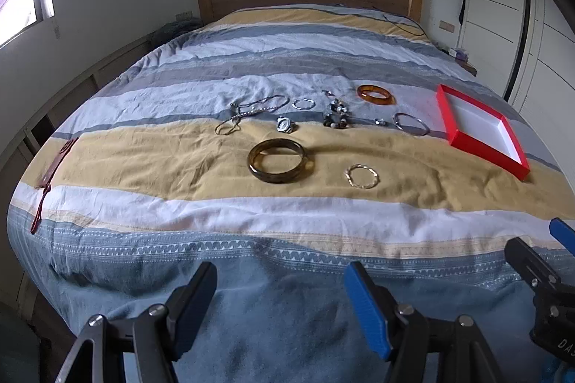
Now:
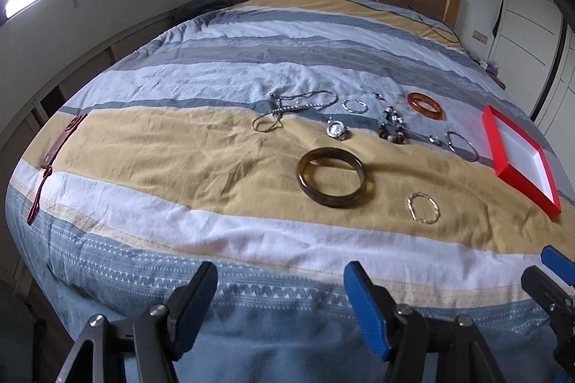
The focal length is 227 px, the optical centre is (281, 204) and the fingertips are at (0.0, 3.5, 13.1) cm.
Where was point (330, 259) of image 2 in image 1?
[272, 221]
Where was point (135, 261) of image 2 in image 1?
[123, 239]
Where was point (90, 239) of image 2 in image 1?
[88, 230]
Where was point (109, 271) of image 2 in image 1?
[102, 250]
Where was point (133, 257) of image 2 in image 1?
[121, 237]
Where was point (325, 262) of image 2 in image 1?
[268, 224]
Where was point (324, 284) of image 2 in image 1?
[263, 239]
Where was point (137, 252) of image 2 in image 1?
[124, 234]
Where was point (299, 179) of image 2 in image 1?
[249, 166]
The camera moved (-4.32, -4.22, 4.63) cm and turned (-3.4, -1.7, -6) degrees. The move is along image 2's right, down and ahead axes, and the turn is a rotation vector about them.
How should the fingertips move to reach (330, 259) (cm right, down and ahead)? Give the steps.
Match in image 1: (272, 221)
Lens distortion: small
With the camera's turn undone = (272, 221) rotated by (3.4, 1.7, 6) degrees = (278, 207)
Disparity in x = 278 - 330 = -52 px
Pixels from centre = 278 - 281 = -3 px
Depth = (focal length × move right - pixels from centre × move ahead) / disparity = (227 × (-4.32) - (-3) × 4.63) / (-52) = (-980.64 - (-13.89)) / (-52) = -966.75 / (-52) = 18.6 cm
Right of the camera ≈ 4.2 cm
Down from the camera ≈ 4.7 cm
Offset = (right, down, depth) - fingertips = (4.2, 4.7, 18.6) - (0.0, 3.5, 13.1) = (4.2, 1.2, 5.5) cm
If I closed now, would that point be between the fingertips? no
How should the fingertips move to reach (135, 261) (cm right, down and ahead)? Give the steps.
Match in image 1: (123, 239)
Lens distortion: too large to triangulate
Depth by eye ≈ 16.6 cm
Right of the camera ≈ -12.9 cm
Down from the camera ≈ 5.0 cm
Offset = (right, down, depth) - fingertips = (-12.9, 5.0, 16.6) - (0.0, 3.5, 13.1) = (-12.9, 1.5, 3.5) cm
If I closed now, would that point be between the fingertips? no
